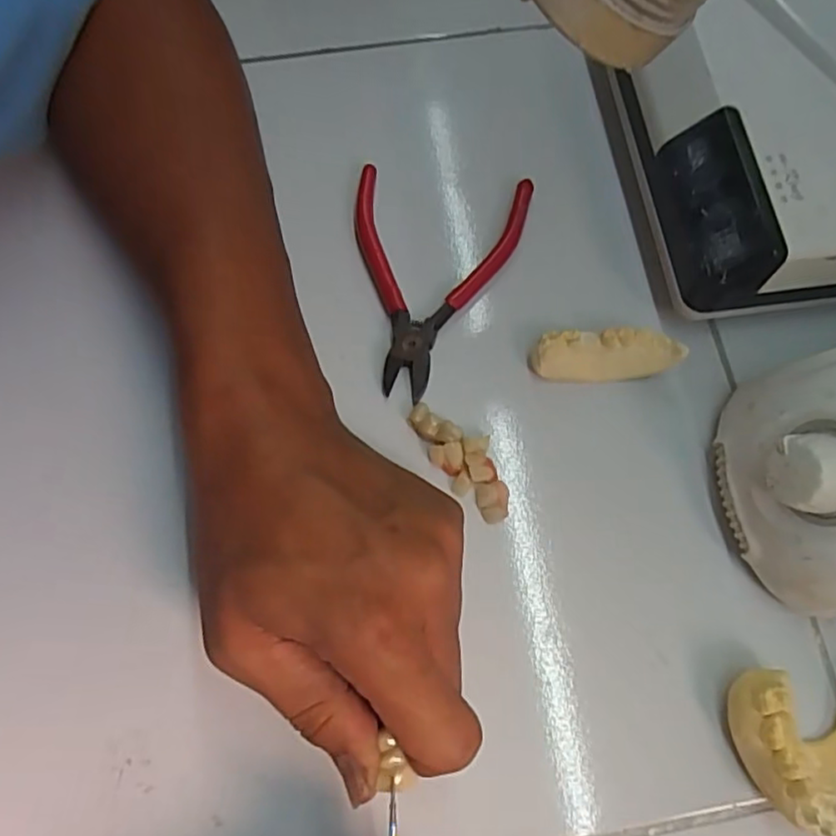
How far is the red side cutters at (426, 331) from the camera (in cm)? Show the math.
Opposite edges: (529, 179), (385, 395)
Actual span ≈ 12.6 cm
Apparent span = sqrt((529 - 385)^2 + (395 - 179)^2) = 260 px
Focal length ≈ 630 px
Distance from the camera = focal length * actual span / apparent span = 630 * 12.6 / 260 = 30.5 cm
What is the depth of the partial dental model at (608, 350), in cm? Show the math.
Opposite edges: (529, 361), (688, 350)
Actual span ≈ 7.3 cm
Apparent span = sqrt((688 - 529)^2 + (361 - 350)^2) = 159 px
Distance from the camera = focal length * actual span / apparent span = 630 * 7.3 / 159 = 28.9 cm
